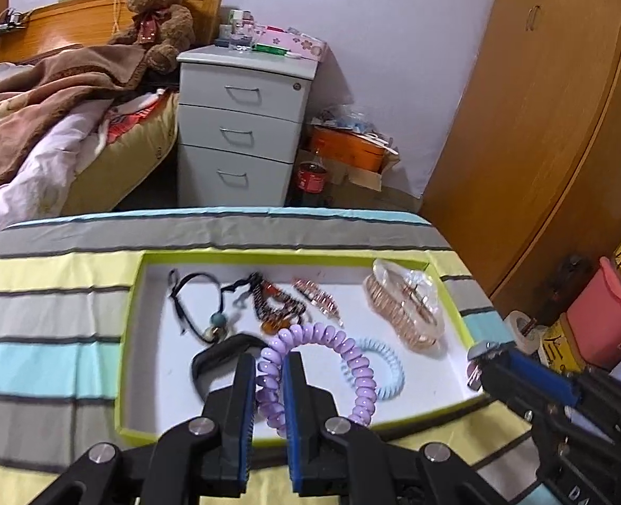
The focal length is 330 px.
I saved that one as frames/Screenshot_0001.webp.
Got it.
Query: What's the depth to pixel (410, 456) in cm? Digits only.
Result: 6.9
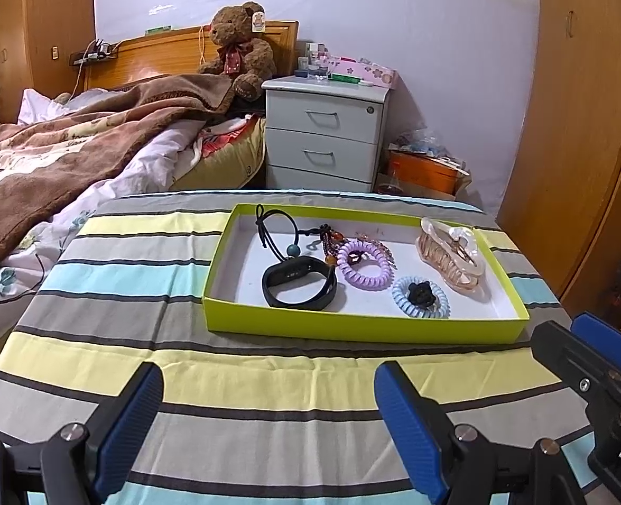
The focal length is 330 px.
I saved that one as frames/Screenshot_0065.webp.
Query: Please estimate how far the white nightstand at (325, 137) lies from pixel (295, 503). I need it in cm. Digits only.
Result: 103.8
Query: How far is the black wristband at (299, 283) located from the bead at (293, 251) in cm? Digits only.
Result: 3.4
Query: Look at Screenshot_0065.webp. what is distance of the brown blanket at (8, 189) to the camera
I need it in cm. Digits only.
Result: 49.3
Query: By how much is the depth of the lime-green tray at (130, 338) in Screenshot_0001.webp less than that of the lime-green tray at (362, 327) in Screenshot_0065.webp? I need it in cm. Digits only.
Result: 4.2
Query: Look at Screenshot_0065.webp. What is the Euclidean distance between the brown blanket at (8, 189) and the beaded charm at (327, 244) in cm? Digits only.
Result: 73.4
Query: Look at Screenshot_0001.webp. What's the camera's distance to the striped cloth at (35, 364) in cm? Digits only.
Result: 16.7
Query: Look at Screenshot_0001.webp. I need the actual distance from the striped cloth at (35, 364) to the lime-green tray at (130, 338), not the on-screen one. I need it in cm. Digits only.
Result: 8.9
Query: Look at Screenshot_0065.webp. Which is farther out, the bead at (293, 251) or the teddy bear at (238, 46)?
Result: teddy bear
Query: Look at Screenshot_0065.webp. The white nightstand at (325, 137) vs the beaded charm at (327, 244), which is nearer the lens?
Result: beaded charm
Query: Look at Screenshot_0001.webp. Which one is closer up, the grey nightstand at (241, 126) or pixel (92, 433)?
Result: pixel (92, 433)
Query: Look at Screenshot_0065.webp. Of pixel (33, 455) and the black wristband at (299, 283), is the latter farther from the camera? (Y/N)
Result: Y
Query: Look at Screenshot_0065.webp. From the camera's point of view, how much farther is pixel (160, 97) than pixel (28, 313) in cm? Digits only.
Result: 77.2
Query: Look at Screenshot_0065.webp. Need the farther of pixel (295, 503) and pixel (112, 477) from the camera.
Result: pixel (295, 503)
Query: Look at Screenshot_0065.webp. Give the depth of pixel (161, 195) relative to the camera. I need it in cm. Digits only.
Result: 42.1
